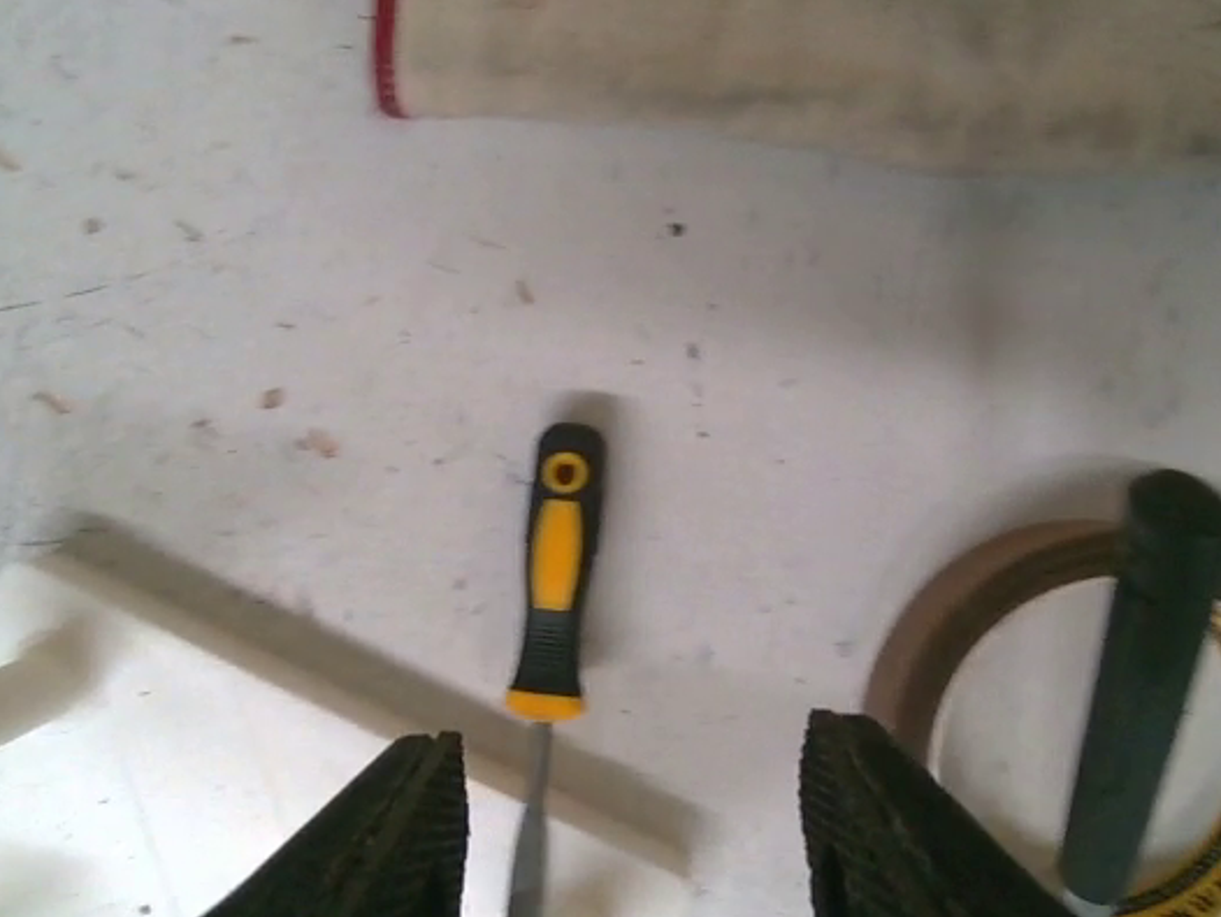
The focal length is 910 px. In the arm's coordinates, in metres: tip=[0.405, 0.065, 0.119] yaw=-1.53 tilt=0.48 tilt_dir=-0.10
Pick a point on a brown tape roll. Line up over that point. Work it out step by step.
Brown tape roll: at (1017, 565)
Spot straight below the gripper: (591, 609)
Error right in the picture ≈ 0.087 m
Error up in the picture ≈ 0.011 m
Picture right, in the arm's axes = (cos(yaw), sin(yaw)) = (cos(-1.53), sin(-1.53)) = (0.041, -0.999)
Picture up, in the arm's axes = (-sin(yaw), cos(yaw)) = (0.999, 0.041)
Move = error right * picture right + error up * picture up = 0.087 * (0.041, -0.999) + 0.011 * (0.999, 0.041) = (0.015, -0.086) m
New position = tip + move = (0.405, 0.065) + (0.015, -0.086) = (0.420, -0.021) m
Distance to move = sqrt(0.015^2 + (-0.086)^2) = 0.087 m
Already lined up (within 0.02 m)? 0.087 >= 0.02, so no
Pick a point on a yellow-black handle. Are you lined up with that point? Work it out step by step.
Yellow-black handle: at (574, 449)
Spot straight below the gripper: (591, 609)
Error right in the picture ≈ -0.004 m
Error up in the picture ≈ 0.035 m
Picture right, in the arm's axes = (cos(yaw), sin(yaw)) = (cos(-1.53), sin(-1.53)) = (0.041, -0.999)
Picture up, in the arm's axes = (-sin(yaw), cos(yaw)) = (0.999, 0.041)
Move = error right * picture right + error up * picture up = -0.004 * (0.041, -0.999) + 0.035 * (0.999, 0.041) = (0.035, 0.005) m
New position = tip + move = (0.405, 0.065) + (0.035, 0.005) = (0.440, 0.070) m
Distance to move = sqrt(0.035^2 + 0.005^2) = 0.035 m
Lined up (within 0.02 m)? 0.035 >= 0.02, so no
